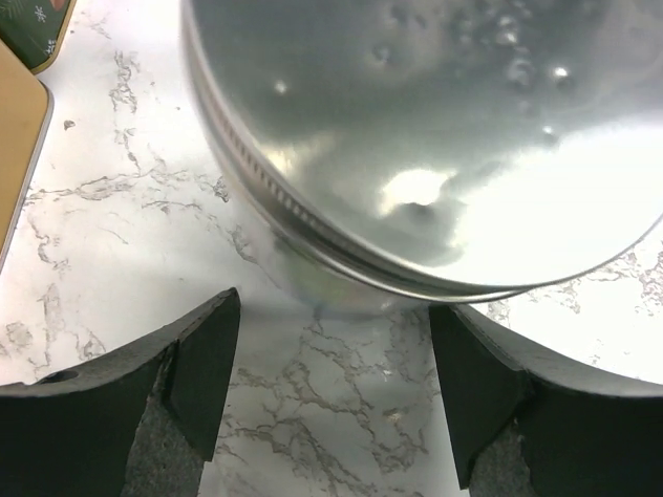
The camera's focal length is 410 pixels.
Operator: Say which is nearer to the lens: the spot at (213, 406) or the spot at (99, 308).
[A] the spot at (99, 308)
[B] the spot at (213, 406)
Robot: [B] the spot at (213, 406)
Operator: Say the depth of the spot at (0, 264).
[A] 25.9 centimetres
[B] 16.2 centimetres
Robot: [B] 16.2 centimetres
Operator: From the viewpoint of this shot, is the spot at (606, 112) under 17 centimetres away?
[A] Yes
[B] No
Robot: [A] Yes
